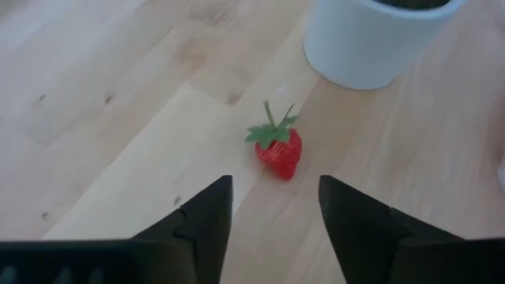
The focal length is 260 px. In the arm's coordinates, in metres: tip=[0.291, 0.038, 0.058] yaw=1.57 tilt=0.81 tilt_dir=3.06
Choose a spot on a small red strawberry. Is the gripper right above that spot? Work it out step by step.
Small red strawberry: pixel (278, 151)
Spot straight below the gripper: (261, 218)
Gap right in the image ≈ 0.009 m
Gap up in the image ≈ 0.037 m
Image right, in the arm's axes = (cos(yaw), sin(yaw)) = (cos(1.57), sin(1.57)) = (0.001, 1.000)
Image up, in the arm's axes = (-sin(yaw), cos(yaw)) = (-1.000, 0.001)
Move = gap right × image right + gap up × image up = 0.009 × (0.001, 1.000) + 0.037 × (-1.000, 0.001) = (-0.037, 0.009) m
Target = tip + move = (0.291, 0.038) + (-0.037, 0.009) = (0.254, 0.047) m
Length of the move = √((-0.037)² + 0.009²) = 0.038 m
Lined up (within 0.02 m)? 0.038 ≥ 0.02, so no
